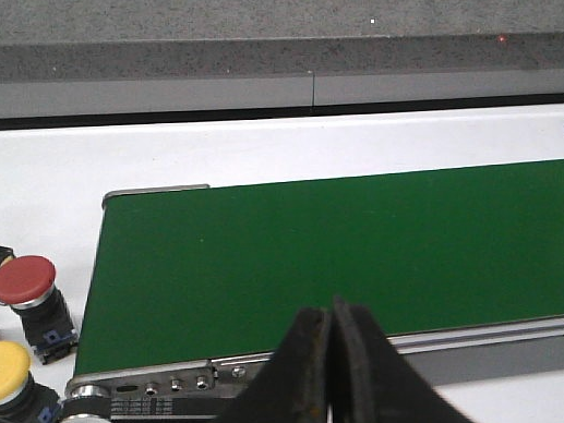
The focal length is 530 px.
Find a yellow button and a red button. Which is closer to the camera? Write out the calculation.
Yellow button: at (6, 388), depth ≈ 29.3 cm
Red button: at (27, 292), depth ≈ 33.8 cm
Depths: 29.3 < 33.8
Answer: yellow button
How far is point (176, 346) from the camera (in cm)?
32.0
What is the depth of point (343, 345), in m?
0.104
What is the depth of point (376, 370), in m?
0.087
